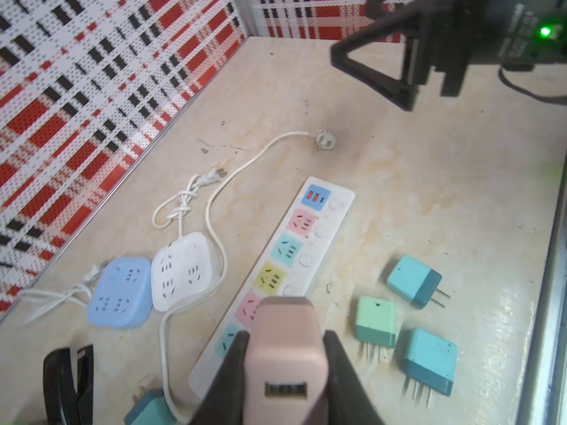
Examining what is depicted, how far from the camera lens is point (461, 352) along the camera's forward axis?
24.9cm

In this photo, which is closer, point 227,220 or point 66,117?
point 227,220

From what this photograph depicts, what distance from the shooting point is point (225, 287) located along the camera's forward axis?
0.357 m

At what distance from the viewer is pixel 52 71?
441 millimetres

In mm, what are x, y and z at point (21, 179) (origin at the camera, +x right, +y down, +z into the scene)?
(-495, -59, 456)

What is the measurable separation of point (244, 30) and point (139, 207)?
1.913ft

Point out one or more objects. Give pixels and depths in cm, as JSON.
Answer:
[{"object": "pink plug", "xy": [284, 331], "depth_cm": 8.1}]

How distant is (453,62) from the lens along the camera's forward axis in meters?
0.165

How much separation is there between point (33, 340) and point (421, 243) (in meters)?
0.635

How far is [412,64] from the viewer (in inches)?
6.45

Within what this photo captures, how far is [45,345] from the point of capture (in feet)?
1.322

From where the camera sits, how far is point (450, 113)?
0.383 metres

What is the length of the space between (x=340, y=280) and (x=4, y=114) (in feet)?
1.999

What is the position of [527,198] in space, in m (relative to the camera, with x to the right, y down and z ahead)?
(0.307, -0.016, 0.297)

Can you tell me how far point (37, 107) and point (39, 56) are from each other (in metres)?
0.080

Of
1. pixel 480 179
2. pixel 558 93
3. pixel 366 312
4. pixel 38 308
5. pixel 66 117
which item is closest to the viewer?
pixel 366 312

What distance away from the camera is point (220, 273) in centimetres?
36.6

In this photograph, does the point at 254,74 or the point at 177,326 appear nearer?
the point at 177,326
